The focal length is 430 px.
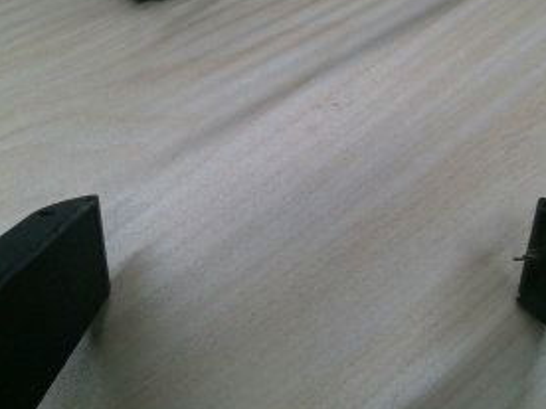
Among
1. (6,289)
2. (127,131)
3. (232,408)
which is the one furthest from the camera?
(127,131)

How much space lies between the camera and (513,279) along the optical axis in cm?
10.1

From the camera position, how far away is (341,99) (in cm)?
12.2

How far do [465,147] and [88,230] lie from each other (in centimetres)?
9.5

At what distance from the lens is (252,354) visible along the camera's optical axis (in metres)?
0.095

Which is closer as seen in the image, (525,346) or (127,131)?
(525,346)

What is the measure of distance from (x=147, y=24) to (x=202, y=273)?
0.275ft

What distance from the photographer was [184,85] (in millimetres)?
125

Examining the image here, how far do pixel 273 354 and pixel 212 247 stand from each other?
0.094 feet

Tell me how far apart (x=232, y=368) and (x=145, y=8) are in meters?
0.113

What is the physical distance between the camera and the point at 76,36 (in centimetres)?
13.3

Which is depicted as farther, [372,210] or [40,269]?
[372,210]

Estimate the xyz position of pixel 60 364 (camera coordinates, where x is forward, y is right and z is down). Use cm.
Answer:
(7.1, -3.5, 2.6)

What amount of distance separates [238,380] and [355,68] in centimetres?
9.1

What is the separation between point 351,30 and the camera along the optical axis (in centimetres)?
13.2

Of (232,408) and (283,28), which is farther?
(283,28)

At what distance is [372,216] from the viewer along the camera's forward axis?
107 millimetres

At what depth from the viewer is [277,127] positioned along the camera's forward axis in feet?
0.388

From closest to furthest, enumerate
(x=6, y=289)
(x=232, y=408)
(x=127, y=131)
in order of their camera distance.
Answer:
(x=6, y=289)
(x=232, y=408)
(x=127, y=131)

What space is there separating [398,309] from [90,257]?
0.218ft

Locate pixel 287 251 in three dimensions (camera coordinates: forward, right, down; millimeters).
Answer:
(104, 4, 11)

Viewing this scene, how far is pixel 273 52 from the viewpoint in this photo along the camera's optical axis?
129mm

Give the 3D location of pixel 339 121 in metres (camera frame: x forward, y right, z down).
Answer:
(0.119, 0.018, -0.023)
